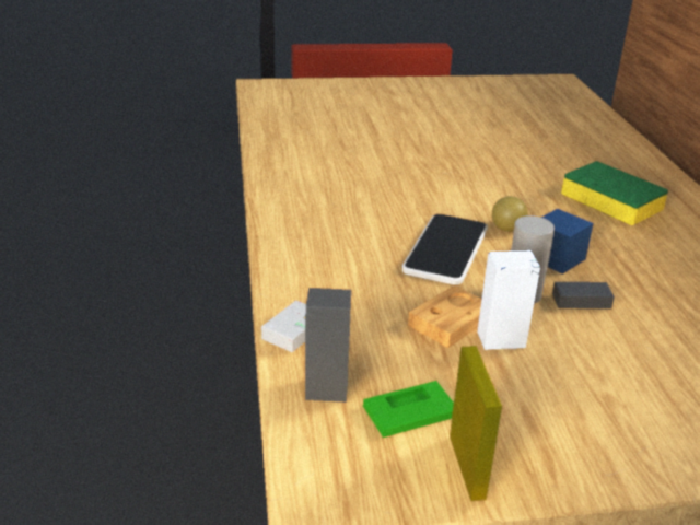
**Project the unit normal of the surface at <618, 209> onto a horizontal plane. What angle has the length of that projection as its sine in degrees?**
~89 degrees

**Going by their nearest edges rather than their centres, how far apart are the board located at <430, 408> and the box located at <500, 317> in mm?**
~77 mm

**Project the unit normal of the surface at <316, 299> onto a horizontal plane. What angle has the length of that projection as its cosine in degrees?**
~90 degrees

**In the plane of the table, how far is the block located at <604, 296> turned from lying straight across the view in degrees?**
~1 degree

